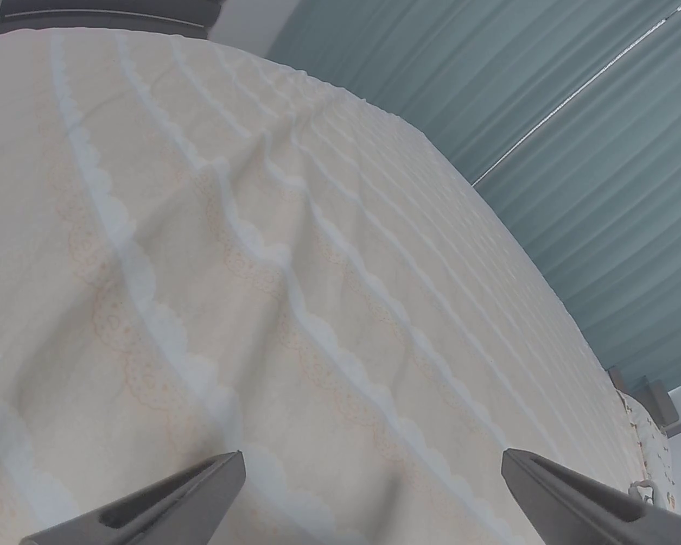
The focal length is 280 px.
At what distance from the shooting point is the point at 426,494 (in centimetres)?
12.7

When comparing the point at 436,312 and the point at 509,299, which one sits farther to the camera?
the point at 509,299

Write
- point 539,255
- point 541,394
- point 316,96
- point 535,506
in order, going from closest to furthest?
point 535,506 → point 541,394 → point 316,96 → point 539,255

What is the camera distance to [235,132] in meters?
0.254

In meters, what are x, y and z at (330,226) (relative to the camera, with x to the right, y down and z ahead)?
(-0.009, -0.039, 0.241)

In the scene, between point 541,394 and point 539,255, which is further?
point 539,255

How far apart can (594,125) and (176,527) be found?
5.643 ft

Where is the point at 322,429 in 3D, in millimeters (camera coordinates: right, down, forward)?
(-10, 76, 125)

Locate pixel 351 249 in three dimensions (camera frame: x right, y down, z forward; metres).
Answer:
(0.009, -0.019, 0.238)

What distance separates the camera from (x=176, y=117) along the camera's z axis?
219mm

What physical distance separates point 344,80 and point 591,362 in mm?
1911

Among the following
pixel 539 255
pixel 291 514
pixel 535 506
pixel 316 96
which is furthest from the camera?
pixel 539 255

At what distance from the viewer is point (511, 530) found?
0.442ft

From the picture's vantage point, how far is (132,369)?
0.095m

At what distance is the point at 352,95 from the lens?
0.740 m

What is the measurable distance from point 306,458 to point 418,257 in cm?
24.5

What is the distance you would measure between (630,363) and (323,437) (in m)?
1.994

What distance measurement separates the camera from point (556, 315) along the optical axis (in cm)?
69.8

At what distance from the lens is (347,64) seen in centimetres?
154.1

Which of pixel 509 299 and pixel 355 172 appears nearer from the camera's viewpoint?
pixel 355 172

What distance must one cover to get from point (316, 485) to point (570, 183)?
5.245 feet

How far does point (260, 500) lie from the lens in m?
0.089
